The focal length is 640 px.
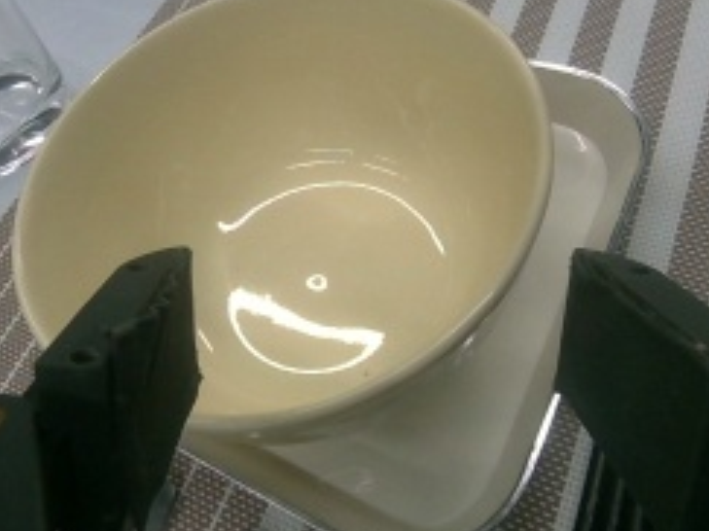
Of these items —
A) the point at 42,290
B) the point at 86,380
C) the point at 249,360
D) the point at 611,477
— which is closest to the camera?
the point at 86,380

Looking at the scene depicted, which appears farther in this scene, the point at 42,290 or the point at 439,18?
the point at 439,18

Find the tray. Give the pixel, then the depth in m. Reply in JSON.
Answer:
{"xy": [430, 488], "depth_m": 0.162}

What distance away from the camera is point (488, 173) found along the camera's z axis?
0.524 feet

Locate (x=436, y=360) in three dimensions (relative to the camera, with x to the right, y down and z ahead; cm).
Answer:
(1.4, 1.7, 11.5)

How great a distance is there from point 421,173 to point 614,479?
9.5 cm

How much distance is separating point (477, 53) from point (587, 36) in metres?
0.101

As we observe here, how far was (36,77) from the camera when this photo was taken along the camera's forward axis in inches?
9.53

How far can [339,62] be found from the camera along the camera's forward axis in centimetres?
18.1

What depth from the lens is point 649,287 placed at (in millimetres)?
86

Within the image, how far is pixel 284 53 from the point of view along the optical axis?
18.1 centimetres

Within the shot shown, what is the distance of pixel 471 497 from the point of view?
0.159 meters

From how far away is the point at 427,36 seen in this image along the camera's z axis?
0.530 feet

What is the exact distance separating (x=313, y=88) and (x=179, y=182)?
0.160 feet

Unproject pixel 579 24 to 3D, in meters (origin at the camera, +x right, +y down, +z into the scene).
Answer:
(0.081, -0.088, 0.232)

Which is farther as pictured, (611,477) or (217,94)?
(217,94)

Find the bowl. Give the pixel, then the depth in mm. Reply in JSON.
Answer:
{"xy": [301, 188], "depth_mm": 199}

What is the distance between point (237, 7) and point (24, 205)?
7.9cm

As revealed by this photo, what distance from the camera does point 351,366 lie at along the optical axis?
6.91 inches
